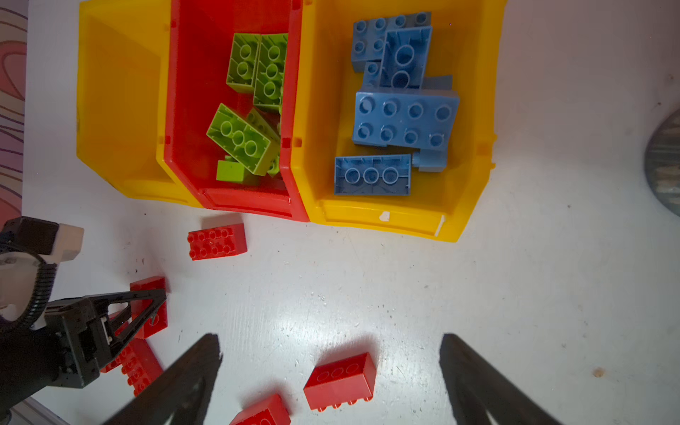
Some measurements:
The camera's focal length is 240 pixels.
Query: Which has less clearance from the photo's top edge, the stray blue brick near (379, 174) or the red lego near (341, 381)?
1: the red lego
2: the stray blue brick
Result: 2: the stray blue brick
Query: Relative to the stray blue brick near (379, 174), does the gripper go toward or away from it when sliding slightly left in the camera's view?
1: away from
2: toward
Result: 1: away from
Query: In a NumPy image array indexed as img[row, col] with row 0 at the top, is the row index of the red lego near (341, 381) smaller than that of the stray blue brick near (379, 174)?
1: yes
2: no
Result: 2: no
